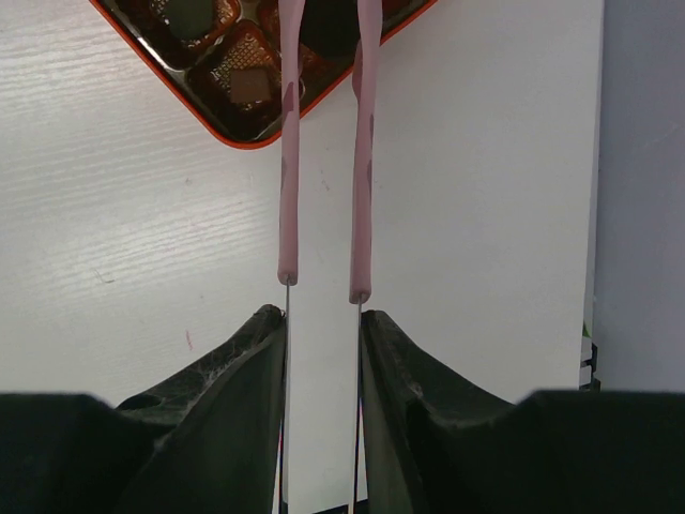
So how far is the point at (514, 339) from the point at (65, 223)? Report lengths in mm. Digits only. 335
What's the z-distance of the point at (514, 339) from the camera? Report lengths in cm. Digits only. 37.8
